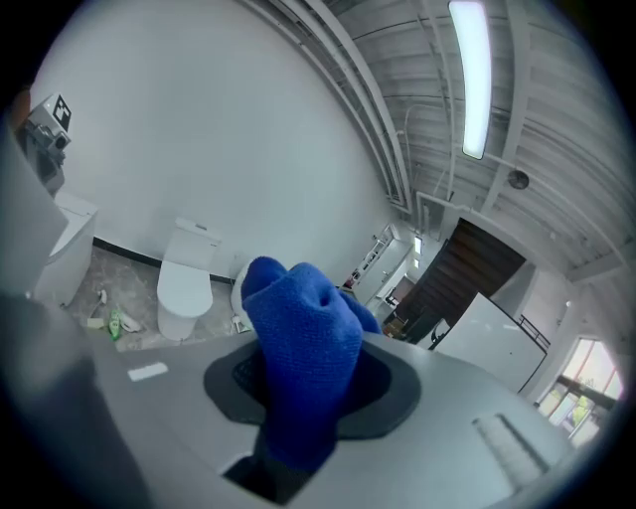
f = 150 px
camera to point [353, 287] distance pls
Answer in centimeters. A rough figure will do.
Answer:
Approximately 423 cm.
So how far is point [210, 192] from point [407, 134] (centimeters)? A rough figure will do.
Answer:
Approximately 238 cm.
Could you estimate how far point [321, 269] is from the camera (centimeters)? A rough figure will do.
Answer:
Approximately 275 cm.
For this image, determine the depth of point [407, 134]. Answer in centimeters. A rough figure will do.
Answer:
Approximately 149 cm.
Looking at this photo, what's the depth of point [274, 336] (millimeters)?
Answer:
Approximately 68 mm.
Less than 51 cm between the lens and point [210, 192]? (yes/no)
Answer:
No.
